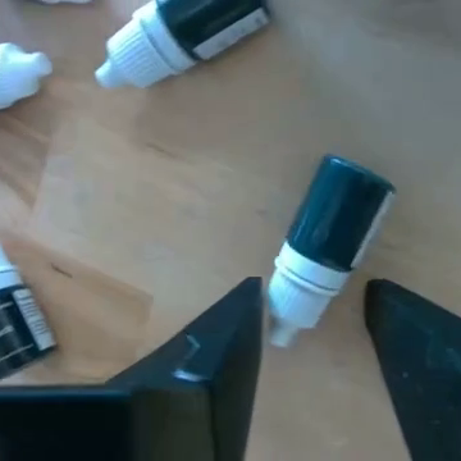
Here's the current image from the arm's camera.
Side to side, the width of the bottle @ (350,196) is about two centimetres.
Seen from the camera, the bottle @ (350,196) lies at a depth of nine centimetres.
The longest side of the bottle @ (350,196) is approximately five centimetres.
